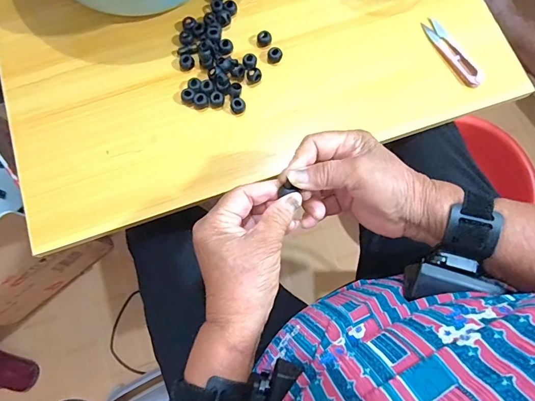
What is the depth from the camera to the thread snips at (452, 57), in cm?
43.7
